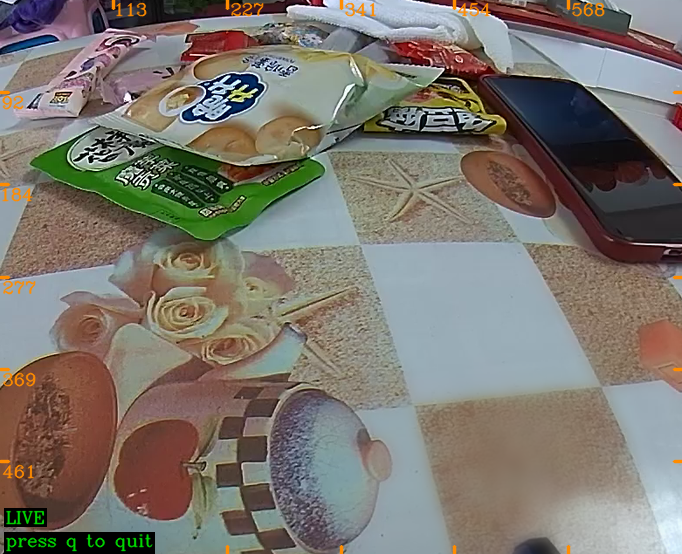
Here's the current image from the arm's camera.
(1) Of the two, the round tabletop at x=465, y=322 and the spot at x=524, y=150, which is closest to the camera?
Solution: round tabletop at x=465, y=322
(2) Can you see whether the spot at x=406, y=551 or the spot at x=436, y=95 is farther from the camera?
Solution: spot at x=436, y=95
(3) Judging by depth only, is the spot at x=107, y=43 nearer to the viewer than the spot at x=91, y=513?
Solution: nope
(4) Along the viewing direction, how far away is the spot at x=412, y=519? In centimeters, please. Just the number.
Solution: 11.1
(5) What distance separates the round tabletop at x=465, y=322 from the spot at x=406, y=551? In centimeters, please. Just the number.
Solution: 7.4
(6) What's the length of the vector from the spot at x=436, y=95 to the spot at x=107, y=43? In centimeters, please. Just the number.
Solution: 21.7
